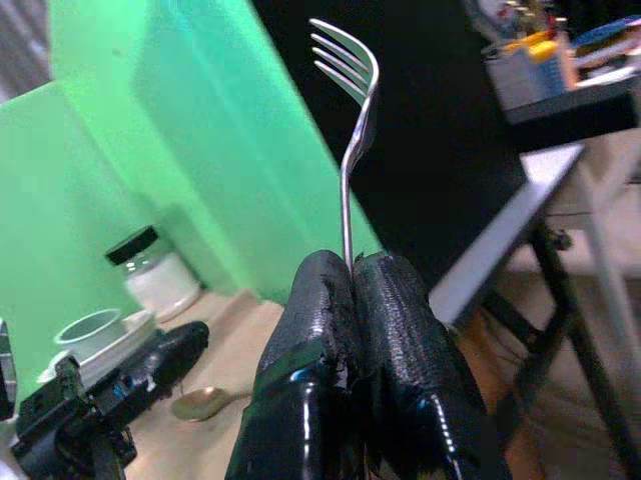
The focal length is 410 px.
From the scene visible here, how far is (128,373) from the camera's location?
10.15 inches

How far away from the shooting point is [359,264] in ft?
0.30

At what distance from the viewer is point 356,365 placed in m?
0.06

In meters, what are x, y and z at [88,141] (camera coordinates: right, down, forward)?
(-0.424, -0.177, 0.731)

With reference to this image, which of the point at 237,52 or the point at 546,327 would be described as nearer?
the point at 237,52

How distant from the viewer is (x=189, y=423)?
435 millimetres

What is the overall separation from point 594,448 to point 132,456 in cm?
89.7

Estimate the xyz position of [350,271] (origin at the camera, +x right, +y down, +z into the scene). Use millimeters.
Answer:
(6, 7, 92)

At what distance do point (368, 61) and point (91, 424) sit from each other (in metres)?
0.25

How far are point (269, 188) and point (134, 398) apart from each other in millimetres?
213

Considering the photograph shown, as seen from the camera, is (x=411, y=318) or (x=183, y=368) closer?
(x=411, y=318)

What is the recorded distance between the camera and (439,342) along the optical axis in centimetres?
6.4

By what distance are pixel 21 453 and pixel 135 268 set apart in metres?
0.46

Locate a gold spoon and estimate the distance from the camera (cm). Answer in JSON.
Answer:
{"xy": [203, 402], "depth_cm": 43.4}

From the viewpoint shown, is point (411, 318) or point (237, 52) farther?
point (237, 52)

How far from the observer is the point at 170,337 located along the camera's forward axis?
272 mm

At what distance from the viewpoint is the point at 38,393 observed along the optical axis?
9.56 inches

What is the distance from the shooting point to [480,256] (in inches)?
17.10
